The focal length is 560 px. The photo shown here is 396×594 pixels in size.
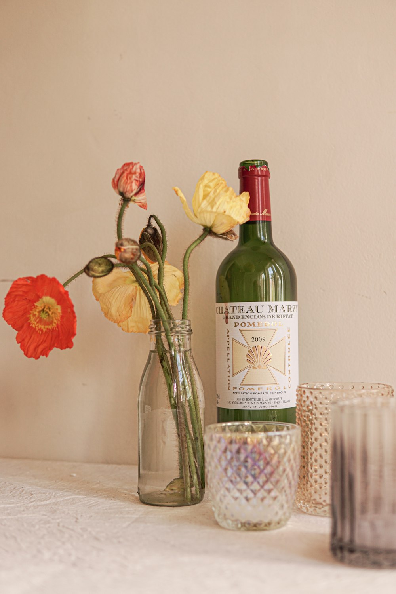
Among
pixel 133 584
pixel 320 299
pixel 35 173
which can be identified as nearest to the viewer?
pixel 133 584

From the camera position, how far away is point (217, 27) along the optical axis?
81 cm

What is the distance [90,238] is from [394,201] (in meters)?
0.44

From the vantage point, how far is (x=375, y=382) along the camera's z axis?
0.70 meters

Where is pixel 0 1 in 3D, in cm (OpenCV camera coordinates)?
(-32, -49, 93)

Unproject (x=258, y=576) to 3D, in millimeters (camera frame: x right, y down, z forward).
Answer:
(45, 207, 418)

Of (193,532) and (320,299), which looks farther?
(320,299)

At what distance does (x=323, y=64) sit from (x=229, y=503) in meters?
0.58

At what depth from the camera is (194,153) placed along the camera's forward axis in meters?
0.81

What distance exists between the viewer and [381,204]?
28.8 inches

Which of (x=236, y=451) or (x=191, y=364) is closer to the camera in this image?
(x=236, y=451)

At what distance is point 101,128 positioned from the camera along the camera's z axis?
865mm

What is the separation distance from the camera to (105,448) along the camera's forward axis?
0.84 m

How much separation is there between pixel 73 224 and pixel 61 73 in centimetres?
24

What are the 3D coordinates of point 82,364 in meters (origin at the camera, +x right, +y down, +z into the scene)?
(-0.17, 0.10, 0.86)

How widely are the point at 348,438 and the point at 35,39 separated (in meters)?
0.79

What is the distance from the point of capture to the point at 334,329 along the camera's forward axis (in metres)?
0.74

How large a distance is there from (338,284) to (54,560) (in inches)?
18.7

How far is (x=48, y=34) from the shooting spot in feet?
2.94

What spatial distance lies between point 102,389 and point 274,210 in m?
0.36

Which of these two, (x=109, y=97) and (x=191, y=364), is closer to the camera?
(x=191, y=364)

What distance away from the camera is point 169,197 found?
0.82 metres

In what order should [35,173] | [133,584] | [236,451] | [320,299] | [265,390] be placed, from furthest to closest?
[35,173] > [320,299] > [265,390] > [236,451] > [133,584]
